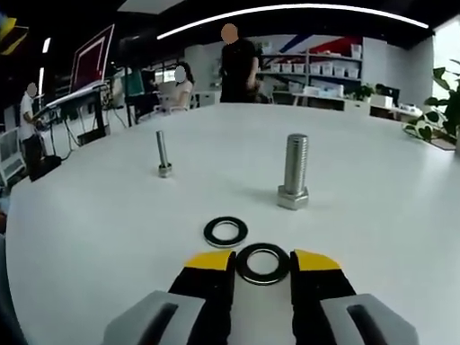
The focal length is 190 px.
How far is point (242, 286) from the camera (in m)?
0.095
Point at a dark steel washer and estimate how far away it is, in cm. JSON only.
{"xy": [261, 263], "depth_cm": 11.0}
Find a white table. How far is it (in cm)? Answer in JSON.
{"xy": [388, 216], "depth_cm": 14.7}
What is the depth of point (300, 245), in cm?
12.5
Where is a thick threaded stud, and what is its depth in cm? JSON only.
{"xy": [293, 170], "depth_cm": 15.9}
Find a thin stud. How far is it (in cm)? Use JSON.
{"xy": [163, 154], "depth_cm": 21.5}
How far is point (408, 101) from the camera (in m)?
2.957
